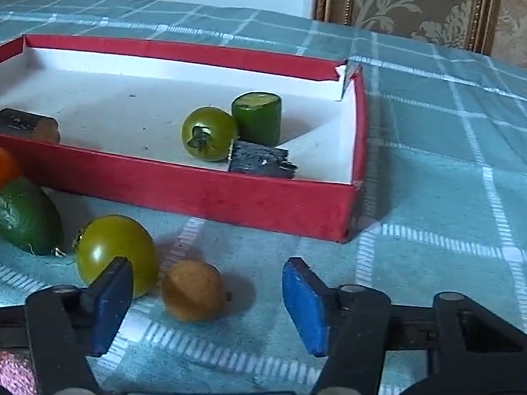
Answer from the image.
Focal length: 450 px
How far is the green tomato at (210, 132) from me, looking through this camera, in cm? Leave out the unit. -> 26.4
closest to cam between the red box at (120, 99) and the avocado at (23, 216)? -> avocado
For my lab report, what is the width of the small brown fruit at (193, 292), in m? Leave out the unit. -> 0.024
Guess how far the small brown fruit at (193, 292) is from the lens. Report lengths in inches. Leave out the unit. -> 6.5
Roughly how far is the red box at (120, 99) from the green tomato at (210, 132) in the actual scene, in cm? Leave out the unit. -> 11.8
